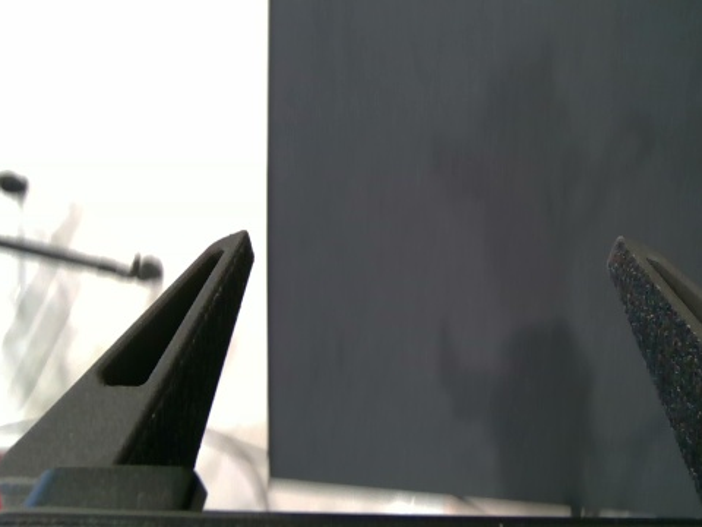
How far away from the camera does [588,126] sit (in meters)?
0.402

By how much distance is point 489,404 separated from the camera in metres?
0.415

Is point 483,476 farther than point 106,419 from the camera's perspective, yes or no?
Yes

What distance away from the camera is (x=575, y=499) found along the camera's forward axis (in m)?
0.381

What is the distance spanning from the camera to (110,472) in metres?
0.069

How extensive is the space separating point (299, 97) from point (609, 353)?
1.302 feet

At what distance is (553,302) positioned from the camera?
1.318ft

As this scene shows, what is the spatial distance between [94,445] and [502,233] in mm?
396

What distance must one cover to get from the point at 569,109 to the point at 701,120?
10.6 centimetres

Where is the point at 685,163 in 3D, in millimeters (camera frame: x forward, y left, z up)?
(371, -280, 84)

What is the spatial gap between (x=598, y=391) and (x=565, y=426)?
41 millimetres

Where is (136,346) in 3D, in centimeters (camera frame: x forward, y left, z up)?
(8.8, 3.8, -1.5)

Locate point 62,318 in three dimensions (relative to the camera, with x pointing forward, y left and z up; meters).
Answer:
(1.450, 0.836, -0.160)

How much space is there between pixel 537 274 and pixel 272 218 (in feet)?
0.904

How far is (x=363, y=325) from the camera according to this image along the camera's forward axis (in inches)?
18.31

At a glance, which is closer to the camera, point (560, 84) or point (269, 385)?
point (560, 84)

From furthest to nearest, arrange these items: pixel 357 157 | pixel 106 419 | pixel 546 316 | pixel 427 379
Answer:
pixel 357 157 → pixel 427 379 → pixel 546 316 → pixel 106 419

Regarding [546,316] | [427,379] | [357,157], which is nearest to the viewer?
[546,316]

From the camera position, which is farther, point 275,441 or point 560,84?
point 275,441

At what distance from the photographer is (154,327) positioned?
0.092 metres

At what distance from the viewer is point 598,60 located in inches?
15.90

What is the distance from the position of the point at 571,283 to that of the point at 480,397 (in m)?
0.129

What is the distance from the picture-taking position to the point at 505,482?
404 millimetres
